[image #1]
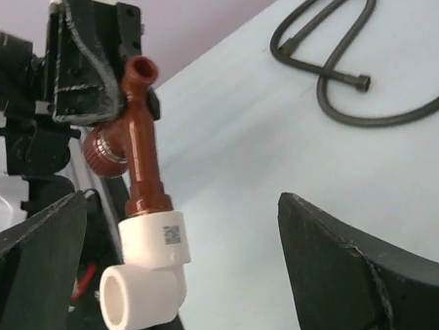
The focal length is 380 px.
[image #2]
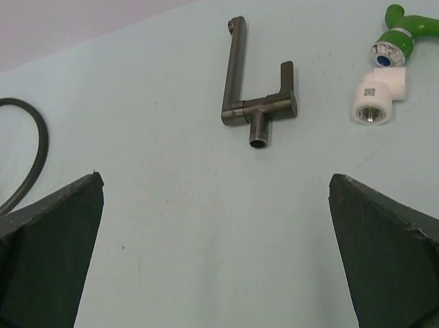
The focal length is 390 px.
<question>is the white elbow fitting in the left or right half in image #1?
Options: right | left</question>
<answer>left</answer>
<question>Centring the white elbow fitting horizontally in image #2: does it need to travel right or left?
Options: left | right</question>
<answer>left</answer>
